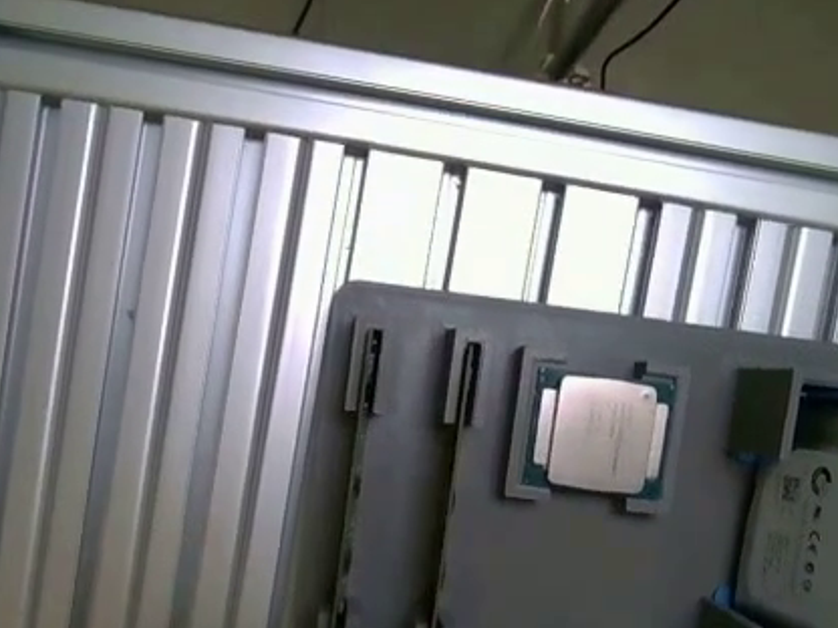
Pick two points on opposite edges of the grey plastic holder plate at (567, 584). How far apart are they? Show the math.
Actual size ≈ 17.5 cm
Opposite edges: (305, 484), (740, 540)
Size in pixels = √((740 − 305)² + (540 − 484)²) = 439 px
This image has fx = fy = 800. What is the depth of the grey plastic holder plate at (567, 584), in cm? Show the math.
Distance = focal length × actual size ÷ size in pixels = 800 × 17.5 ÷ 439 = 31.9 cm
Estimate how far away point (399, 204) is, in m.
0.311
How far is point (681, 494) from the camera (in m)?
0.312
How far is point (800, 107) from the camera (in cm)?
114.4
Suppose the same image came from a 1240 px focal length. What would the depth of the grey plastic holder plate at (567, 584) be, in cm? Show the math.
Distance = focal length × actual size ÷ size in pixels = 1240 × 17.5 ÷ 439 = 49.4 cm
